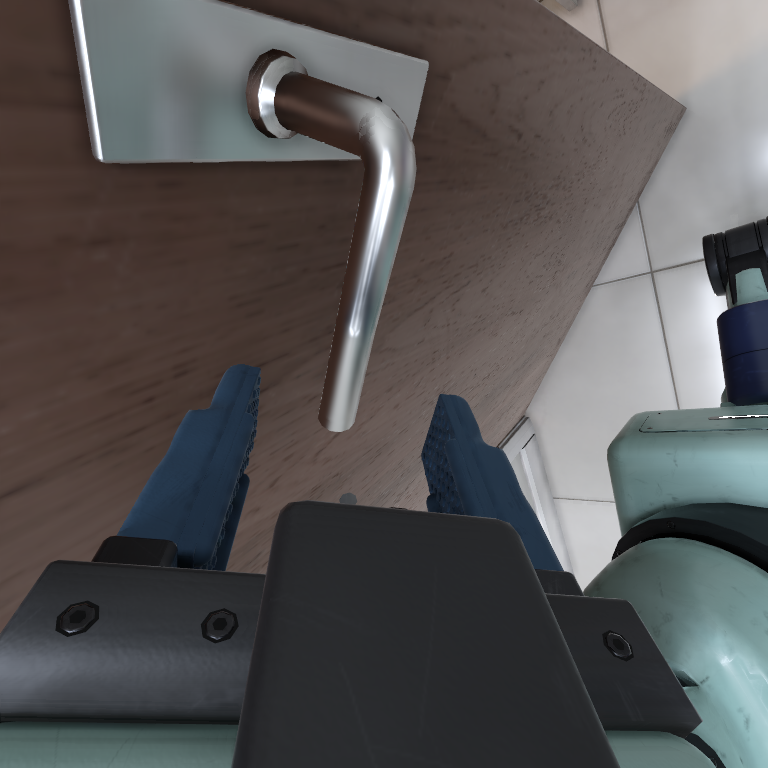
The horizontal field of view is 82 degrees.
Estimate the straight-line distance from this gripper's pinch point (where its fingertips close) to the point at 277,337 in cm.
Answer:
8.4

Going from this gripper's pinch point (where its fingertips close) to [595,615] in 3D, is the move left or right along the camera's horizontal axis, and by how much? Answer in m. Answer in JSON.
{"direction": "right", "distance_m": 0.049}

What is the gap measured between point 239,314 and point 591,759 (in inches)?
7.37

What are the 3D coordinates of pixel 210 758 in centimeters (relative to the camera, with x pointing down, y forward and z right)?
(4.0, 4.8, -1.9)

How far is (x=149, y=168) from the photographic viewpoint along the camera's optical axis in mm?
134

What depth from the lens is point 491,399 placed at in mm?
764

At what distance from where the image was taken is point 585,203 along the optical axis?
0.587 metres

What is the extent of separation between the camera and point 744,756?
0.670ft

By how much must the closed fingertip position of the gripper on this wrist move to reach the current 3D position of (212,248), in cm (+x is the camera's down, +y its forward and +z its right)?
(-6.1, 0.8, -5.1)

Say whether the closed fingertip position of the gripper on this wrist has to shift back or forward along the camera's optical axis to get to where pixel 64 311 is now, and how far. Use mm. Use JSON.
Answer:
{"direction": "back", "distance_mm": 22}

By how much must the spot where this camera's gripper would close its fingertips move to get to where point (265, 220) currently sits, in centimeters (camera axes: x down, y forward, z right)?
(-7.7, 2.1, -3.5)

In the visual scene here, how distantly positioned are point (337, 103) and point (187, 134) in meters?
0.046

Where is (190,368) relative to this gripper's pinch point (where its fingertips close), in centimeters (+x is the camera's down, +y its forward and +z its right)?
(-1.7, 3.0, -6.9)

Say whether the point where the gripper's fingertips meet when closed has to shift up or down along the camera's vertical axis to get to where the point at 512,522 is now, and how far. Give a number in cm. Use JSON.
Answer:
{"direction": "down", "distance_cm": 2.2}

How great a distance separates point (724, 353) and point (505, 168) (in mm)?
351

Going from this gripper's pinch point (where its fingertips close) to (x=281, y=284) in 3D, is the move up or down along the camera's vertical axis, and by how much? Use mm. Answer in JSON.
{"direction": "up", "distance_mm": 57}

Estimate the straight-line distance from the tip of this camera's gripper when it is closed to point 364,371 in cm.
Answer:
2.4

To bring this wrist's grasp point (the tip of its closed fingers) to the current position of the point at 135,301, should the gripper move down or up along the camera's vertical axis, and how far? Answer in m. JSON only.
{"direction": "up", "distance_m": 0.039}

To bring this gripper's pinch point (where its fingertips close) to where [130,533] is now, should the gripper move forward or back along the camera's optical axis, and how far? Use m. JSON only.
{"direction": "back", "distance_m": 0.077}

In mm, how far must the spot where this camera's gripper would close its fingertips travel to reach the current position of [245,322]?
75
